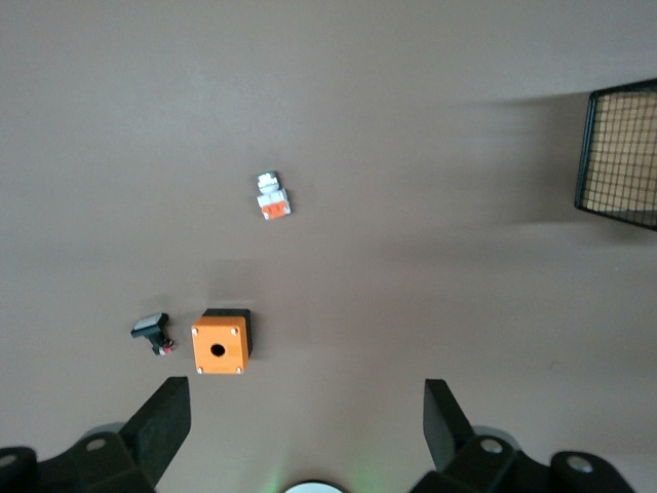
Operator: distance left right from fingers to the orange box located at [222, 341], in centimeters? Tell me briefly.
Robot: Something like 15 centimeters left.
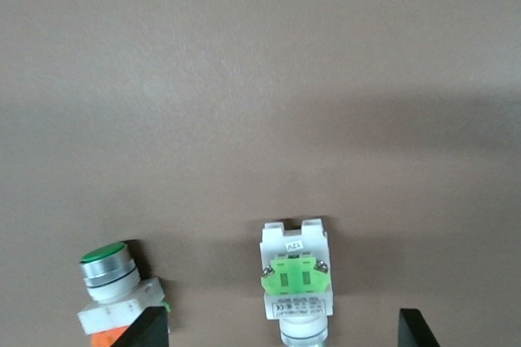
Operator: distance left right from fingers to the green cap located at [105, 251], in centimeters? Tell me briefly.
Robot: Something like 11 centimeters left.
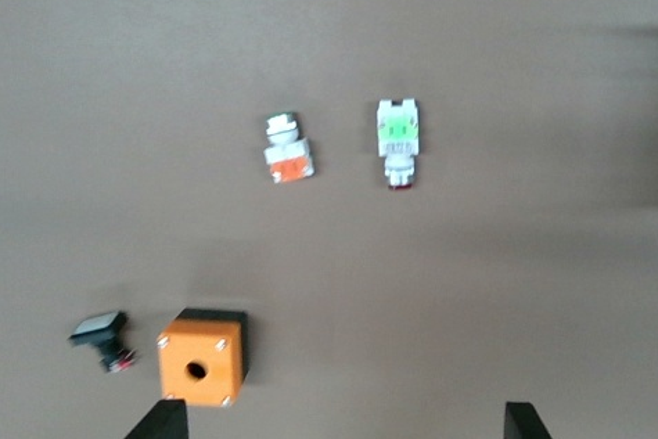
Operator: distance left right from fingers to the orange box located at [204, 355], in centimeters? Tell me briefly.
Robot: Something like 16 centimeters left.
